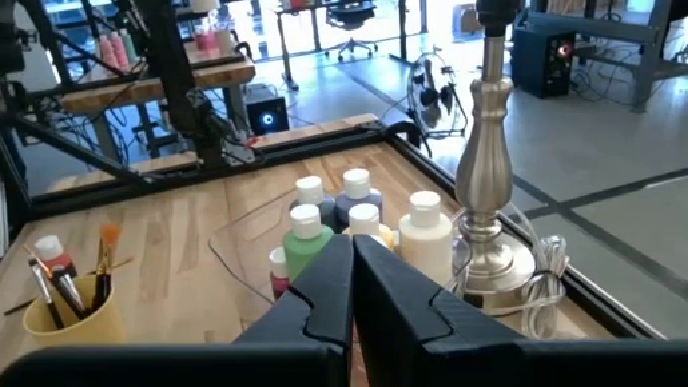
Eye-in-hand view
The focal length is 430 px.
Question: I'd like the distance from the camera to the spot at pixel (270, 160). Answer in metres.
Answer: Around 0.9 m

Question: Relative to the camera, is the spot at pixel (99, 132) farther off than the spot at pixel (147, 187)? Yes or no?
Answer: Yes

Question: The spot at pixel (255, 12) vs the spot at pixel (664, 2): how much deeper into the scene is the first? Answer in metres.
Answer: Around 1.1 m

